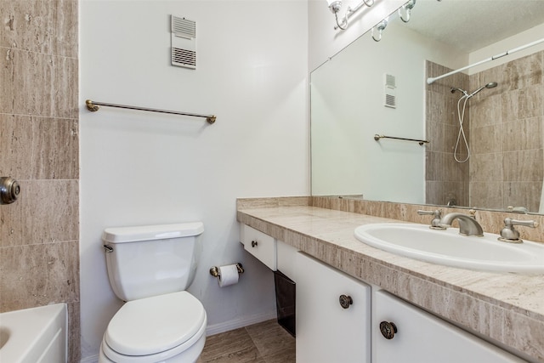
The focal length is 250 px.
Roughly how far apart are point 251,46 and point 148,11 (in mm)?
649

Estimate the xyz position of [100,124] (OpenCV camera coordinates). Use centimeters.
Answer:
(-93, -31, 135)

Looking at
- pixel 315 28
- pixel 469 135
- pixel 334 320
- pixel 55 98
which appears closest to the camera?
pixel 334 320

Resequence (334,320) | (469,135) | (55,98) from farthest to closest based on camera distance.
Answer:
1. (55,98)
2. (469,135)
3. (334,320)

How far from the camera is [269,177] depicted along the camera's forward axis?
1798mm

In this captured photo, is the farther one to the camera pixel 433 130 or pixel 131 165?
pixel 131 165

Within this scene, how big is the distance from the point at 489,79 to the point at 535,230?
1.91 feet

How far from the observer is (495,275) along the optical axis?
52 cm

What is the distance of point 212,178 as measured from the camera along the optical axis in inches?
63.4

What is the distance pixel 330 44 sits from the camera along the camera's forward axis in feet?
5.83

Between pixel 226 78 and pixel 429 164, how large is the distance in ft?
4.30

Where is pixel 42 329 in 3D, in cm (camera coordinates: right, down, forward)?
(-98, 63, 106)

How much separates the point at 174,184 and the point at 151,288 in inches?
23.0

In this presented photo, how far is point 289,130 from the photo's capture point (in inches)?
74.4

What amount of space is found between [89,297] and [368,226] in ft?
4.84

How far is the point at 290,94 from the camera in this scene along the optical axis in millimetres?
1903

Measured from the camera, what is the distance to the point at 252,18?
175 cm

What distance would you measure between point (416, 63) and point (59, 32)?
1837mm

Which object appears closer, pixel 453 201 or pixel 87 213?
pixel 453 201

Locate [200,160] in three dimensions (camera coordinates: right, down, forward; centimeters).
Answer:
(-45, -13, 157)

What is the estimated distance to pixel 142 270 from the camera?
4.12 feet

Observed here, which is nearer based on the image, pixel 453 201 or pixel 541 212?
pixel 541 212

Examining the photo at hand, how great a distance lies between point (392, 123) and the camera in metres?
1.43
